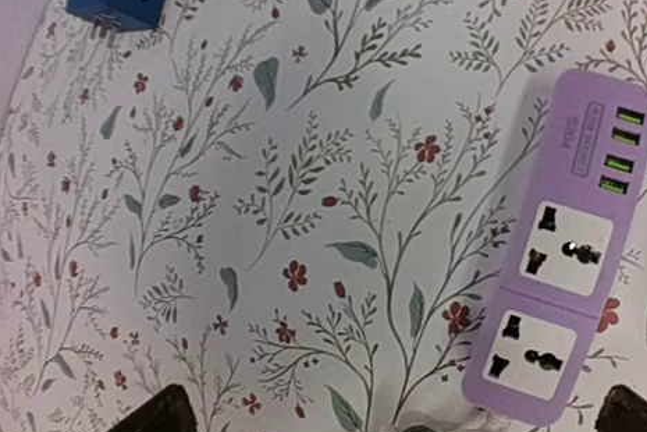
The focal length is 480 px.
From the gripper, is the purple power strip toward the right or left edge of the image?
right
If we drive the gripper forward 8.3 cm, do the fingertips go past the point where they'd be even with the purple power strip?
No.
